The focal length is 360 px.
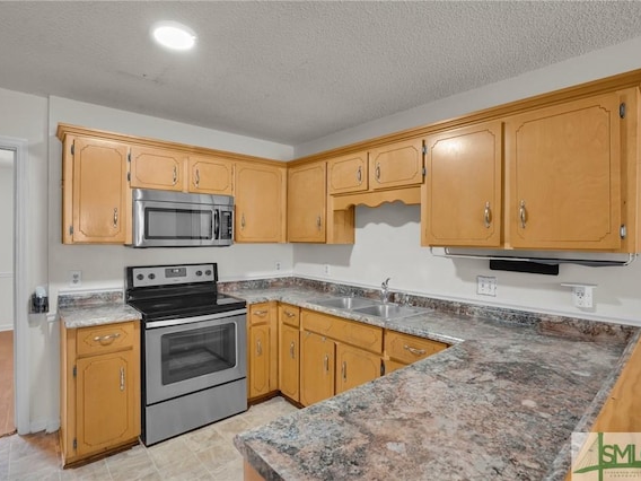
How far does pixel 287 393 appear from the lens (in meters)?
3.17

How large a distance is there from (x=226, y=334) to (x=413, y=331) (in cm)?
151

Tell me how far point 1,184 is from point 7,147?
3.54 meters

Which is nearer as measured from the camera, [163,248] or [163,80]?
[163,80]

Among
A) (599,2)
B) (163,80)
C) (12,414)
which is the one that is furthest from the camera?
(12,414)

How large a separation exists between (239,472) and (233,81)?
2.51 meters

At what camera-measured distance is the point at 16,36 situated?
1890mm

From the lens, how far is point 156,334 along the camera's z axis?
8.23 ft

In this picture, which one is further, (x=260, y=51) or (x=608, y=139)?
(x=260, y=51)

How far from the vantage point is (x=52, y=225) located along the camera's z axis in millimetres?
2717

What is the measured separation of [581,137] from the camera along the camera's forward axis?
173 centimetres

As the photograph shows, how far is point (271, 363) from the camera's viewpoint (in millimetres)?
3199

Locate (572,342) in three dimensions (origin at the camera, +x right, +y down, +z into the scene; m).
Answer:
(1.31, 0.53, 1.85)

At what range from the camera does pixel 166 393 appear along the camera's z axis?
2559 millimetres

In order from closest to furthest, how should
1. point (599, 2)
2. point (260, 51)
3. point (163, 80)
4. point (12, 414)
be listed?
1. point (599, 2)
2. point (260, 51)
3. point (163, 80)
4. point (12, 414)

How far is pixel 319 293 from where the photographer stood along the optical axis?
11.8ft

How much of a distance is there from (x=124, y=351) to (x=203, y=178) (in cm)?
145

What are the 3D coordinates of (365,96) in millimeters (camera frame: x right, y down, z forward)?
(330, -1060, 2649)

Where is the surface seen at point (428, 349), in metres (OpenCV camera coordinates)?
(0.63, 0.63, 2.08)

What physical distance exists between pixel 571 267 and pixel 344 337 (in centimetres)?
149

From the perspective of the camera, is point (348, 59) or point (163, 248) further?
point (163, 248)

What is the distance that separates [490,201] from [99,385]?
271cm

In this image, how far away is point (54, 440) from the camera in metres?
2.60
